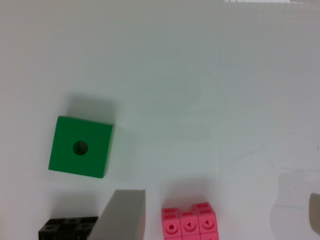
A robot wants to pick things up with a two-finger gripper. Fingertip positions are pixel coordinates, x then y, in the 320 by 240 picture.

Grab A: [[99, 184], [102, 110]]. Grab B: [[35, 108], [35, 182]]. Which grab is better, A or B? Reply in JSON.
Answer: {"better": "A", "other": "misses"}

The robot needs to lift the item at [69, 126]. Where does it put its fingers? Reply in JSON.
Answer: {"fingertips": [[48, 138], [120, 151]]}

